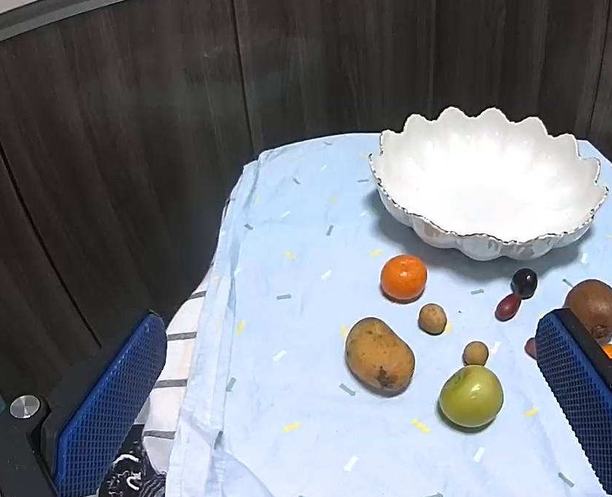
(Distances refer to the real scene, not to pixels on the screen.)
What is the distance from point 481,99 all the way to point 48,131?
2.572 feet

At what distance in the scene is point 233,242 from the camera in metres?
0.507

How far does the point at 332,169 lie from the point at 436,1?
48.3cm

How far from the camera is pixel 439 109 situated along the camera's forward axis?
0.942m

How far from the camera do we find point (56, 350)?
29.50 inches

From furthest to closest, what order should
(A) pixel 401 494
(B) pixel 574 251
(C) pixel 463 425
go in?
1. (B) pixel 574 251
2. (C) pixel 463 425
3. (A) pixel 401 494

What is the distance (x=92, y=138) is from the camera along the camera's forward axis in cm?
60.2

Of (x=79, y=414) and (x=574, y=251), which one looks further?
(x=574, y=251)

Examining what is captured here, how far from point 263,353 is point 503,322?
0.225 meters

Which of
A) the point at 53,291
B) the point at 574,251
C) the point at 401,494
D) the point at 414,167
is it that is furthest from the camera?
the point at 53,291

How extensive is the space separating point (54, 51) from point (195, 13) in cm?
21.5

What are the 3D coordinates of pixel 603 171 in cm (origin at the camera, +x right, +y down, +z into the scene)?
(43.3, -10.1, 55.0)

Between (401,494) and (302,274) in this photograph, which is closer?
(401,494)

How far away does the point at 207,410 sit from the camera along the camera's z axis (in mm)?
354

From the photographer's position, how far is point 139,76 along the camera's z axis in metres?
0.592

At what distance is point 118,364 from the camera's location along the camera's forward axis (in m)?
0.090

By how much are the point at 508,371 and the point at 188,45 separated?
592 mm

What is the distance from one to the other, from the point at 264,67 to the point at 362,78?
21.4 cm

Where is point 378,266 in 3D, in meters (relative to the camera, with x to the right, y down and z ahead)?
(0.076, 0.019, 0.477)

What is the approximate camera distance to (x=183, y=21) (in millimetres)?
580

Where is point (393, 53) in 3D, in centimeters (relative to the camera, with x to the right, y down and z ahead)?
(17.0, -38.3, 82.0)

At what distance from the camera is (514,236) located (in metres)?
0.479

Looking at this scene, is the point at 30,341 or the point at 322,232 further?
the point at 30,341
